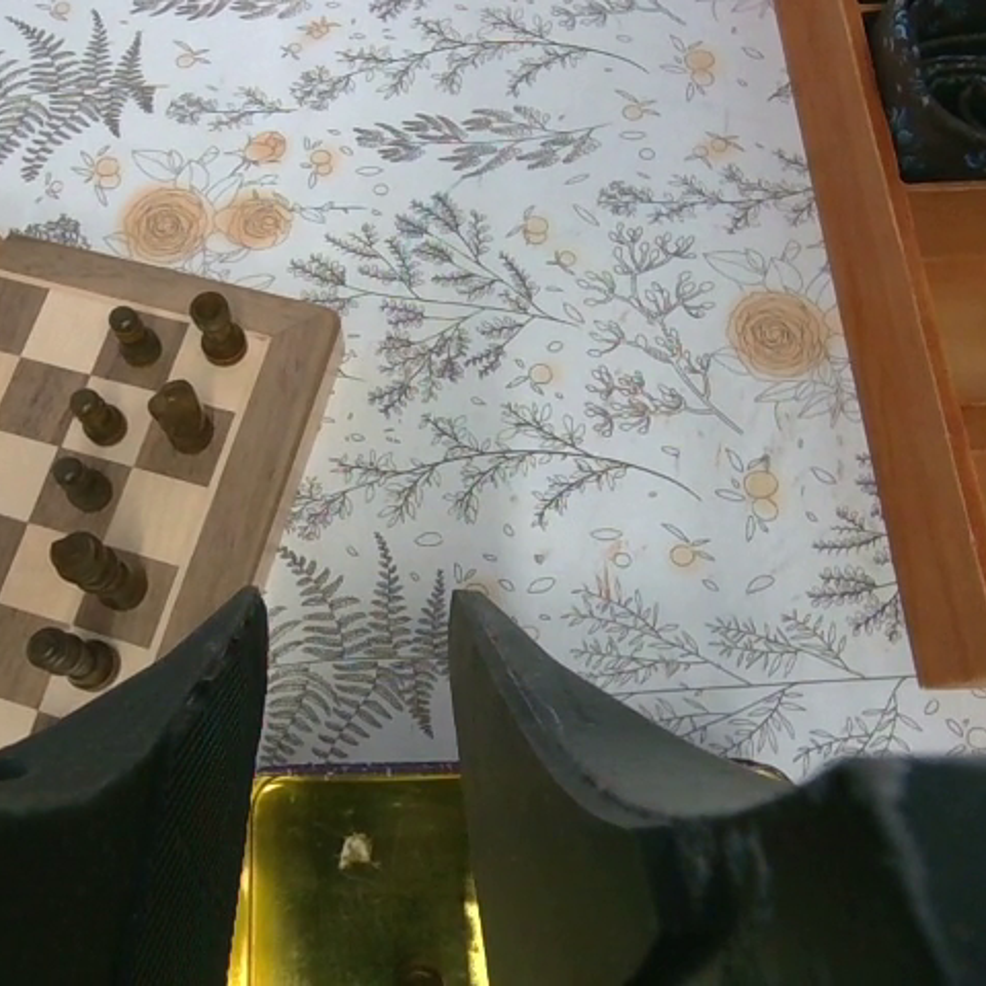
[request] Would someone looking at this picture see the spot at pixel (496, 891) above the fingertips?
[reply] no
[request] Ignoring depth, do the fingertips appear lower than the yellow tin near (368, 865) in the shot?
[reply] no
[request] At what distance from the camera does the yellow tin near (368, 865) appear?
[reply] 26.3cm
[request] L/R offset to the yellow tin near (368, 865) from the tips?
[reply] right by 0.2cm
